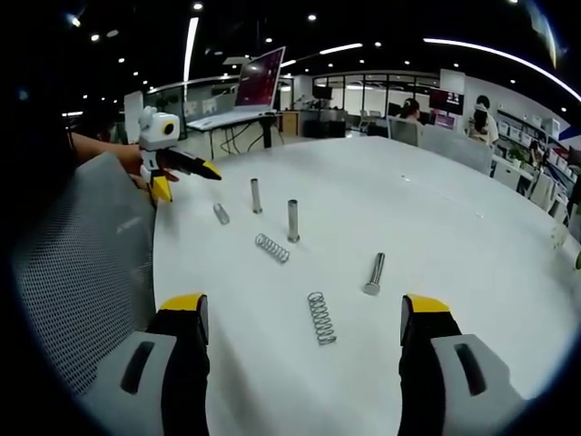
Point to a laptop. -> 260,81
